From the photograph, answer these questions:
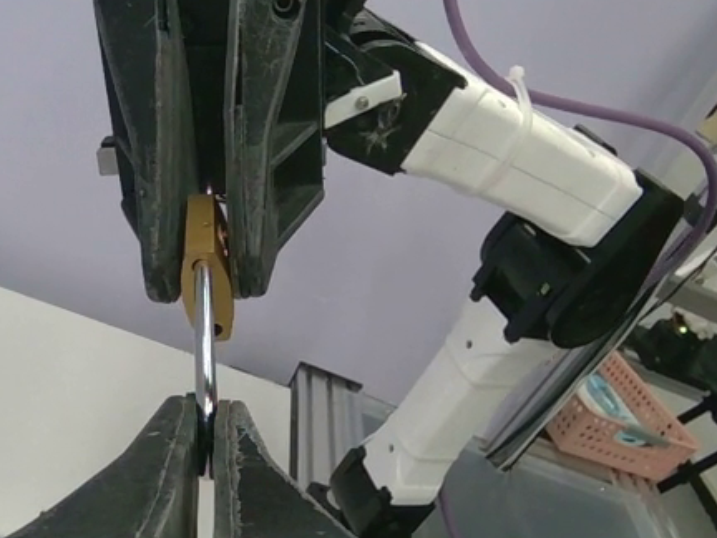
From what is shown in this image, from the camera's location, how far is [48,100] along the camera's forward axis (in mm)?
754

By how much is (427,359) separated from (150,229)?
815 mm

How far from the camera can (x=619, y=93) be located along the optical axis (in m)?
0.84

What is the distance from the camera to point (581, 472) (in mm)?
1084

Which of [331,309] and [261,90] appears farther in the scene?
[331,309]

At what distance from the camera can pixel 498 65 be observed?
0.81 m

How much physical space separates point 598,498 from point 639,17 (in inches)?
24.69

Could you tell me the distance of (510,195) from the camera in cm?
43.8

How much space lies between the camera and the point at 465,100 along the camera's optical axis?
37.5 cm

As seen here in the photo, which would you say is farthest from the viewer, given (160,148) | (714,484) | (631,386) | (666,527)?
(714,484)

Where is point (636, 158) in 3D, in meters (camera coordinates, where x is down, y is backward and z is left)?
(-0.118, -0.862, -0.298)

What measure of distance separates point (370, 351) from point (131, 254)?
1.089ft

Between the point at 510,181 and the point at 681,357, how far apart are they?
1265 mm

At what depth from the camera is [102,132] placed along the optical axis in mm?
775

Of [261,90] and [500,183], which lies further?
[500,183]

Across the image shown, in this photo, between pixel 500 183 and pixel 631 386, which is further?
pixel 631 386

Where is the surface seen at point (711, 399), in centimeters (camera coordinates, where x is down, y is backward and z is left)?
(29.9, -175.0, -78.1)

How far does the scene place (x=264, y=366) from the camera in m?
0.95

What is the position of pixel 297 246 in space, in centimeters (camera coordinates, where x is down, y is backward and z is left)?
(-2.6, -86.6, 7.5)

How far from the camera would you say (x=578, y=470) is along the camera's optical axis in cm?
108.6

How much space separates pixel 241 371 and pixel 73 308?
0.24 m

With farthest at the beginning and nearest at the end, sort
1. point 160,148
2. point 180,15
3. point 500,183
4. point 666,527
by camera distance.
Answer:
point 666,527
point 500,183
point 180,15
point 160,148

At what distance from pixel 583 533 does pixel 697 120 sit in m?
0.52
